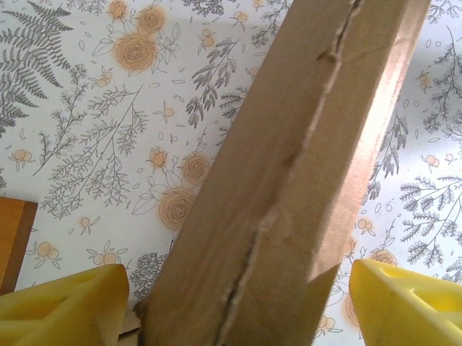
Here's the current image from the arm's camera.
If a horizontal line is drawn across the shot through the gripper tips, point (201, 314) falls below it.
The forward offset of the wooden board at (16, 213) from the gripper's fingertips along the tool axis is 13.4 centimetres.
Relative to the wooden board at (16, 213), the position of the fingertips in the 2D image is lower.
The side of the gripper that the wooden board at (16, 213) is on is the left.
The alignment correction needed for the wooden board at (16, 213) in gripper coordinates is 19.2 centimetres left and 6.6 centimetres down.
